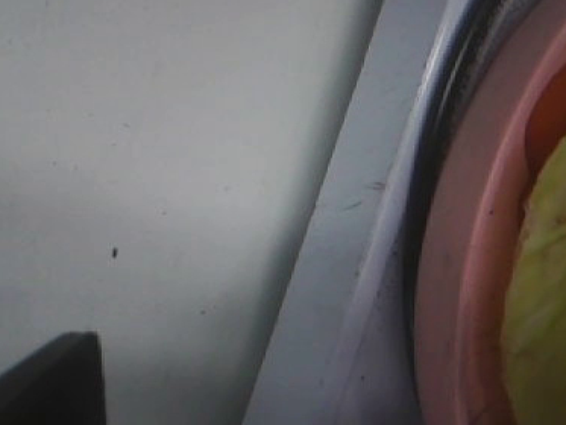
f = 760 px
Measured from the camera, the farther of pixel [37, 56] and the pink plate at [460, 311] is pixel [37, 56].
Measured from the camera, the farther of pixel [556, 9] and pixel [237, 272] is pixel [237, 272].
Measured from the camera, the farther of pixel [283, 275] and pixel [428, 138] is pixel [283, 275].
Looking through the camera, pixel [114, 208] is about 20.9 centimeters away.
